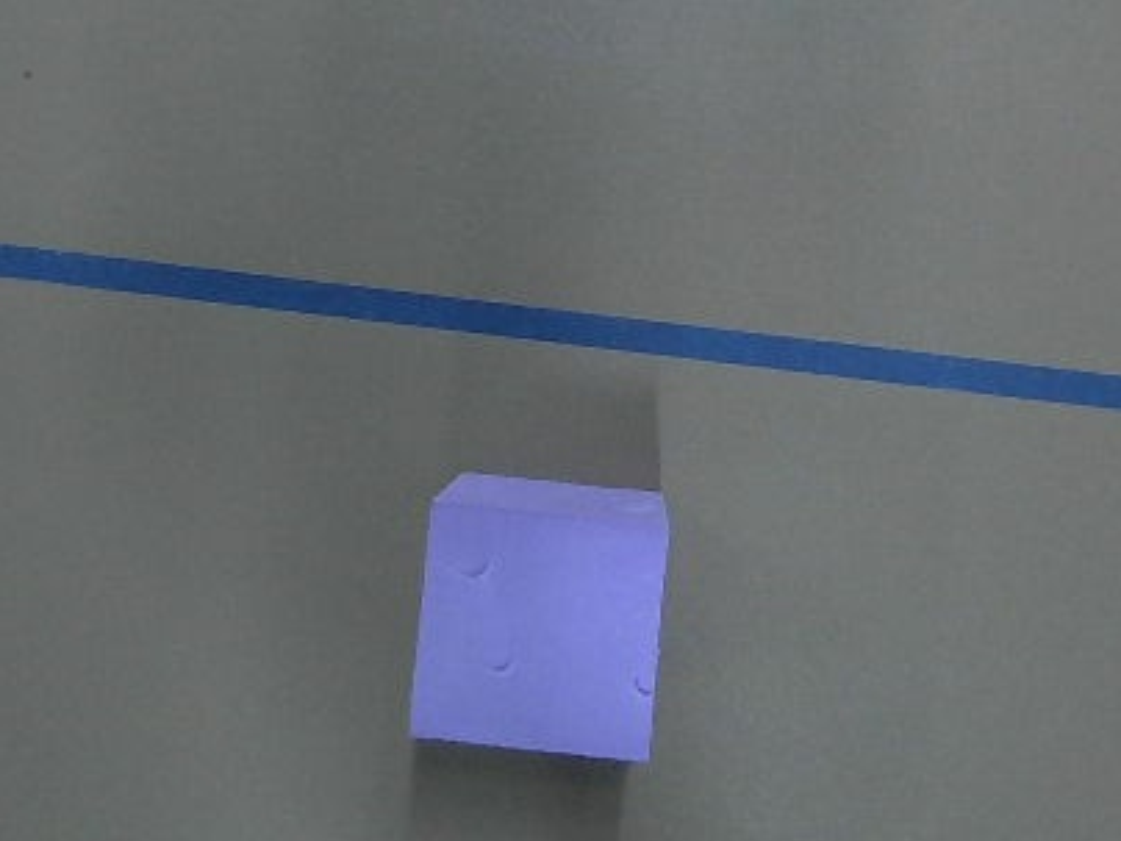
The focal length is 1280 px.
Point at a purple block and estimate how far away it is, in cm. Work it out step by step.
Location: (545, 573)
Edge pixels: (421, 604), (656, 628)
Size in pixels = sqrt((656 - 421)**2 + (628 - 604)**2) = 236 px
True size ~ 6.0 cm
Distance = focal length * true size / size in pixels = 1280 * 6.0 / 236 = 32.5 cm
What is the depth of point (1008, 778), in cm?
37.8
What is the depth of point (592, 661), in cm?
32.2
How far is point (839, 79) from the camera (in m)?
0.38
